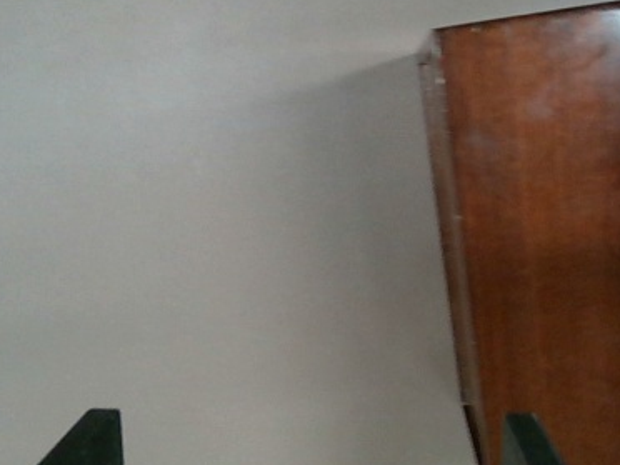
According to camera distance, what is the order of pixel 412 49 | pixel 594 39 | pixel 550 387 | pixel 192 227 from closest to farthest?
pixel 594 39, pixel 550 387, pixel 412 49, pixel 192 227

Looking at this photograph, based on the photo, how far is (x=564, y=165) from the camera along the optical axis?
14.62 inches

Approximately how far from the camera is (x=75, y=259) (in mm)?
649

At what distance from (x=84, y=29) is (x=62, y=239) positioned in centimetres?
20.2

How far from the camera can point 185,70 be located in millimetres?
600

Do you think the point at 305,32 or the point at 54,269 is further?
the point at 54,269

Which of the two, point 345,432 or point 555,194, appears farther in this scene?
point 345,432

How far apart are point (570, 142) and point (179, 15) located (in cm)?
38.0

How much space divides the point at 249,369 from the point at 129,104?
0.281 meters

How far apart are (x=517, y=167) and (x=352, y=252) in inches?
10.24

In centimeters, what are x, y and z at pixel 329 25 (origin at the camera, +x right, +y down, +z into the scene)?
(1.8, -18.7, 57.5)

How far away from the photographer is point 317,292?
62.7cm

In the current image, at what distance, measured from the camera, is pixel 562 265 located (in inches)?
15.10

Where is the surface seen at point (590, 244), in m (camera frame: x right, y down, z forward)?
(0.169, 0.007, 0.379)

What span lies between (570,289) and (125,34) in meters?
0.448

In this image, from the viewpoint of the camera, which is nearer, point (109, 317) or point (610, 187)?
point (610, 187)

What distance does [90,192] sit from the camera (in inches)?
24.94

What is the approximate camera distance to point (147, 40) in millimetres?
598

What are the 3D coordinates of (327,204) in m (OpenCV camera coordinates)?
(0.017, -0.027, 0.608)

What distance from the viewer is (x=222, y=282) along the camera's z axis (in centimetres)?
63.6

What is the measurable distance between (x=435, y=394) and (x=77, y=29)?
48.6cm

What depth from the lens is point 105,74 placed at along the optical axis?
0.609m

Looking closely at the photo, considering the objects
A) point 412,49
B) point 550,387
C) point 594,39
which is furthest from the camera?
point 412,49
